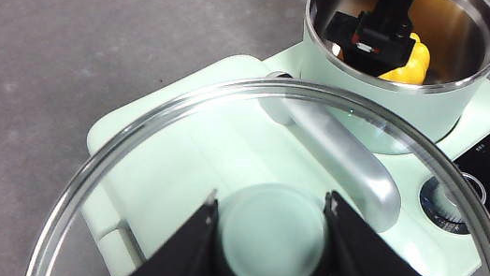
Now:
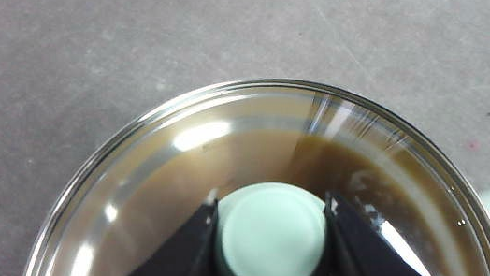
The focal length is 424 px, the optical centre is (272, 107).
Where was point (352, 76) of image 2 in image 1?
hidden
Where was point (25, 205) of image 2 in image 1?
[243, 31]
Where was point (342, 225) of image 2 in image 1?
on the gripper
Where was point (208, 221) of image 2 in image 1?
on the gripper
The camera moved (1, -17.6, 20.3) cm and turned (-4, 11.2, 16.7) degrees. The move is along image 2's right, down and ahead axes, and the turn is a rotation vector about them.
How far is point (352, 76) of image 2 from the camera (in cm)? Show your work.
In image 1: hidden, so can't triangulate
Depth ≈ 38.5 cm
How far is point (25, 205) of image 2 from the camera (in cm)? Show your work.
In image 1: (243, 31)
Lens distortion: small
Without the rotation = (243, 31) rotated by (4, -11.2, -16.7) degrees = (131, 21)
Disparity in y = 21 - 205 = -184 px
Pixels from centre = 21 - 107 = -86 px
Depth = (focal length · move down - pixels from centre · move ahead) / disparity = (424 · (-17.6) - (-86) · 20.3) / (-184) = (-7462.4 - (-1745.8)) / (-184) = -5716.6 / (-184) = 31.1 cm
